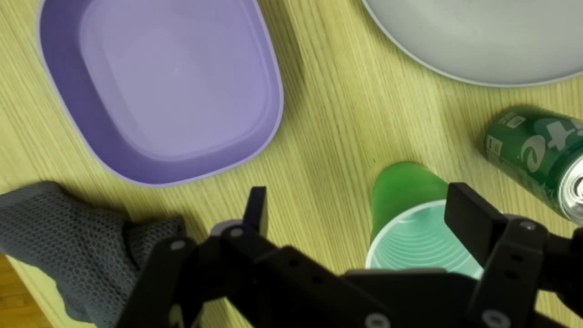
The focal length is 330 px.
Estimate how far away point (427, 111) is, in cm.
27.6
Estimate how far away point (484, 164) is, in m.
0.28
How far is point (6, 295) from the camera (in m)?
1.42
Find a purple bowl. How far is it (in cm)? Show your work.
Pixel: (177, 82)
Opposite edges: (58, 93), (282, 93)
Apparent size = 282 − 58 = 224 px
Real size ≈ 18.4 cm
Depth = focal length × real size / apparent size = 330 × 18.4 / 224 = 27.1 cm
